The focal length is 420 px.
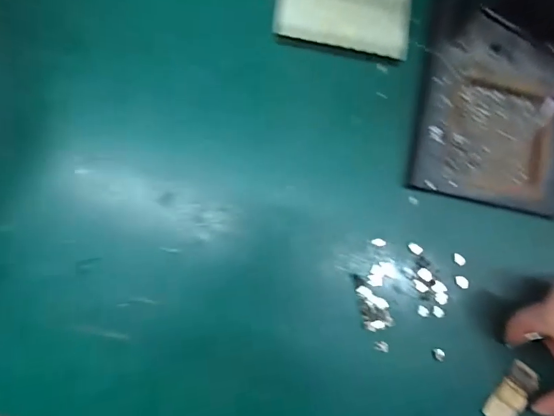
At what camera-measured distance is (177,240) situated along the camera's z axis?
0.281 metres

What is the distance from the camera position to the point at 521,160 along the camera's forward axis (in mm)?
259

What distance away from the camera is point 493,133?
0.261 metres

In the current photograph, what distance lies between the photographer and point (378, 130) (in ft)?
0.853

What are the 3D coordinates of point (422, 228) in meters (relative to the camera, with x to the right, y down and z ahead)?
(0.090, 0.013, 0.250)

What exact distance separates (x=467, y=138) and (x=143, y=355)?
0.798ft

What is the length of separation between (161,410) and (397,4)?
0.291 metres

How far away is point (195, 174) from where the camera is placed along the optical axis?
0.287 meters

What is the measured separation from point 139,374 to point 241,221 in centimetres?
11.3

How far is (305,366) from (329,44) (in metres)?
0.203

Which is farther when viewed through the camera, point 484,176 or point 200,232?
point 200,232

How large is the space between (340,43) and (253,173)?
10.1 cm

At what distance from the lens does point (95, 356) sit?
9.69 inches

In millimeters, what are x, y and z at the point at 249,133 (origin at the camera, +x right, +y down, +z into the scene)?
(-19, -52, 290)

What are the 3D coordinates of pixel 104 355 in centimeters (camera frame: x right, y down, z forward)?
(-10.0, 8.6, 24.8)

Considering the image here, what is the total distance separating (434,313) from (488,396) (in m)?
0.060

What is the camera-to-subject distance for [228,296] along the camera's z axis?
0.281m

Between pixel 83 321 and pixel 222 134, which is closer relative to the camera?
pixel 83 321

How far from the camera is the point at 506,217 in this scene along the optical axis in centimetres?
25.0

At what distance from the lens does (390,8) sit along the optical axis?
0.262m

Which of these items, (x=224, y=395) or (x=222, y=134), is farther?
(x=222, y=134)
